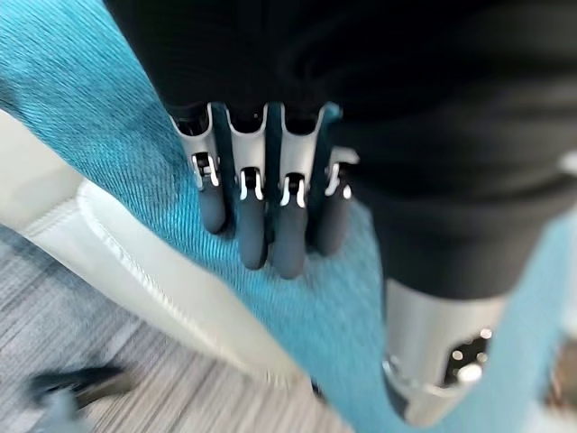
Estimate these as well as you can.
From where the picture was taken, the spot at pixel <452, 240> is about 2.5 in away.
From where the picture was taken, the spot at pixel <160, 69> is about 3.3 in away.
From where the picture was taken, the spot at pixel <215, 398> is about 27.6 in away.
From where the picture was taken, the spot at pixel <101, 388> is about 20.1 in away.
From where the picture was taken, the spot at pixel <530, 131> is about 2.0 in away.
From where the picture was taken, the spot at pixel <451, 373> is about 3.1 in away.
